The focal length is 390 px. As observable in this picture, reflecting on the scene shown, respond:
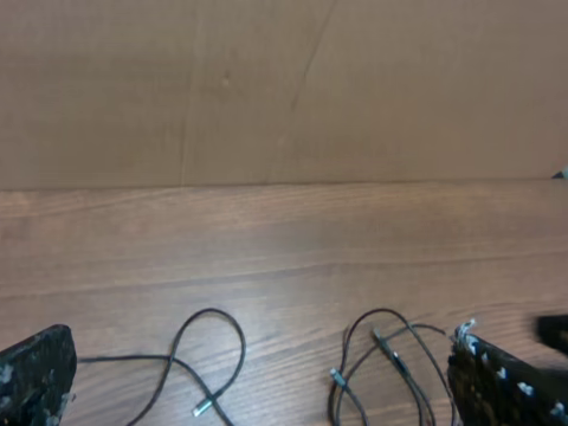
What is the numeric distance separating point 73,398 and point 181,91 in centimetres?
39.6

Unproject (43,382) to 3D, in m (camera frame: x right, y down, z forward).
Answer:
(-0.052, 0.037, 0.080)

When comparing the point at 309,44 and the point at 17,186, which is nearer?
the point at 309,44

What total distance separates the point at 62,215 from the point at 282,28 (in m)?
0.414

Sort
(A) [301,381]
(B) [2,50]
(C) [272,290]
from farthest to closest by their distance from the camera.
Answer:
(C) [272,290] > (A) [301,381] > (B) [2,50]

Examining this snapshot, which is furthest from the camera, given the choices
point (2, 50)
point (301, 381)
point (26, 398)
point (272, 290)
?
point (272, 290)

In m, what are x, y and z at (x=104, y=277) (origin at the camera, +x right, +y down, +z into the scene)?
(-0.254, 0.091, 0.532)

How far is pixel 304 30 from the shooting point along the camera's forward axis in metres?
0.428

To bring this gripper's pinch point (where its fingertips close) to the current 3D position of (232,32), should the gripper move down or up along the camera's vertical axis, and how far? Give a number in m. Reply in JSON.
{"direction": "up", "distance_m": 0.229}

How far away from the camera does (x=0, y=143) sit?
1.566ft

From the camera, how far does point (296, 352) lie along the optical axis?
21.64 inches

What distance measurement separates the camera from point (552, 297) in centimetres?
71.6

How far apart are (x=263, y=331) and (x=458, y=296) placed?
348 millimetres

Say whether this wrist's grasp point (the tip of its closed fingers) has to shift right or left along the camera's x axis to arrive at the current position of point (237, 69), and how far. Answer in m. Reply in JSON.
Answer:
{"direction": "left", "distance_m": 0.051}

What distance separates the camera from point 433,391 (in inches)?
22.47

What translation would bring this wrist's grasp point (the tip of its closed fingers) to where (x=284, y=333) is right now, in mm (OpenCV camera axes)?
(6, 140, 463)

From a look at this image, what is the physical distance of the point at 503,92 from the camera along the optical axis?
59.2cm

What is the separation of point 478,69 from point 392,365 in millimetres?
438

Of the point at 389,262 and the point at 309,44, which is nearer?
the point at 309,44

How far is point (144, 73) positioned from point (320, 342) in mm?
429

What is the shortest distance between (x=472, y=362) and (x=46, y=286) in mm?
559

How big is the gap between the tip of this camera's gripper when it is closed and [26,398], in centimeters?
5.2

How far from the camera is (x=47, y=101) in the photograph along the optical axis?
0.438 m

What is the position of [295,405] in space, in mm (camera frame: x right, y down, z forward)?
(15, 257, 513)

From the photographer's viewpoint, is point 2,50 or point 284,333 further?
point 284,333

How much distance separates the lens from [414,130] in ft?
2.074

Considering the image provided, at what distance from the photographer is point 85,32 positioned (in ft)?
1.236
